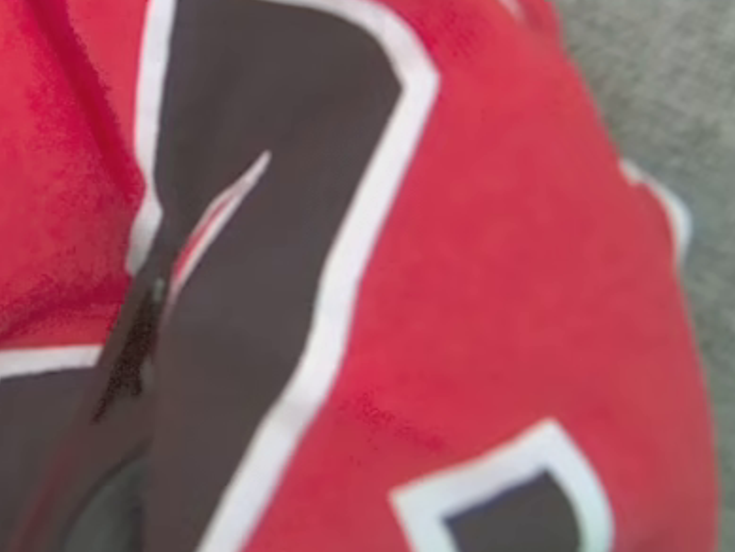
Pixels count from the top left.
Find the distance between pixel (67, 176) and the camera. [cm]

Looks like 9.2 centimeters.

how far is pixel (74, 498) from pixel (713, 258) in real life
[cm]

I'd say 5.5 centimeters.

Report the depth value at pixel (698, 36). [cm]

Roughly 8.1 centimeters.

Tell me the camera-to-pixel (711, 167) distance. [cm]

About 8.2 centimeters.

